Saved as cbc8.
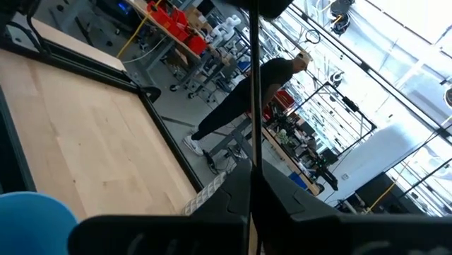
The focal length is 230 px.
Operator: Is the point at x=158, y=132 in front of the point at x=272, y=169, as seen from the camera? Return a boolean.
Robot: False
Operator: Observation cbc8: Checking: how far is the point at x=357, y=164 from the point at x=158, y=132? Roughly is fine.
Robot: Close to 12ft.
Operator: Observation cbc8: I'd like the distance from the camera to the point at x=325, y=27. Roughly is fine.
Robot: The point at x=325, y=27 sits about 12ft away.
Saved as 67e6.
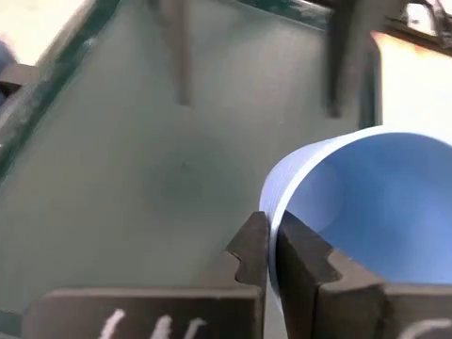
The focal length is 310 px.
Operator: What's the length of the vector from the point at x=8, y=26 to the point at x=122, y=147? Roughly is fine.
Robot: It comes to 5ft.
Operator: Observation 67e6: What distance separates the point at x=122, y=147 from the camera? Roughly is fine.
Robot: Estimated at 1ft.
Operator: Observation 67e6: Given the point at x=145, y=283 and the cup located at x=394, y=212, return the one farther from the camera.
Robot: I'd go with the point at x=145, y=283.
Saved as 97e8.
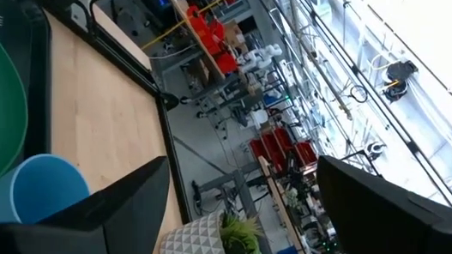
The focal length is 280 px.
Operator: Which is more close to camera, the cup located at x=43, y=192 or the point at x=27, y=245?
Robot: The point at x=27, y=245 is nearer.
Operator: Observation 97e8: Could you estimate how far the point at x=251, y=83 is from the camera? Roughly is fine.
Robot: It's 12ft away.
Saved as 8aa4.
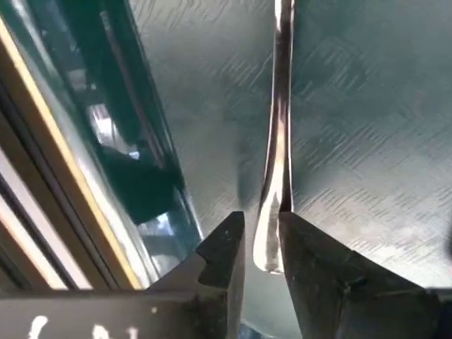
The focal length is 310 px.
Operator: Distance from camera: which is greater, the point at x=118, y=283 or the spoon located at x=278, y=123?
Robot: The point at x=118, y=283, I'd say.
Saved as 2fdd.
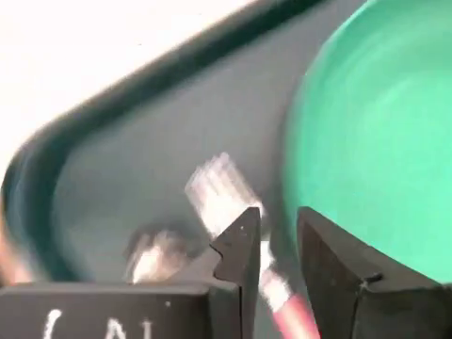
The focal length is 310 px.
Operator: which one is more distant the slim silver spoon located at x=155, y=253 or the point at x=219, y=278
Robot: The farther one is the slim silver spoon located at x=155, y=253.
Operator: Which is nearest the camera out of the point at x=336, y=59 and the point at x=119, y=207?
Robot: The nearer one is the point at x=336, y=59.
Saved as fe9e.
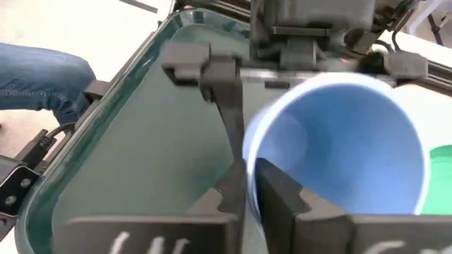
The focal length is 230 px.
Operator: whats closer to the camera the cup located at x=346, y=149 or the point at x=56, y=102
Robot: The nearer one is the cup located at x=346, y=149.
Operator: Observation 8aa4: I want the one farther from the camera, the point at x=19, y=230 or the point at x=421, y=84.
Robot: The point at x=19, y=230 lies farther out.
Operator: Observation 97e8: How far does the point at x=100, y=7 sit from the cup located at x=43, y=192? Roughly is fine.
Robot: I get 9ft.
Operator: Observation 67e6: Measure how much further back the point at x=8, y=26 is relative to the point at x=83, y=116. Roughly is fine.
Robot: 4ft behind.
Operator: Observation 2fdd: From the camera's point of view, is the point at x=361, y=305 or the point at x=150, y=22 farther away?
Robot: The point at x=150, y=22, it's more distant.
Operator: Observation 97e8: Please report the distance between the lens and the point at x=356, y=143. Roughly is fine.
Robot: 15ft, roughly.
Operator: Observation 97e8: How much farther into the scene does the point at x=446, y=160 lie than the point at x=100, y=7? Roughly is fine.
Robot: The point at x=446, y=160 is farther by 4ft.
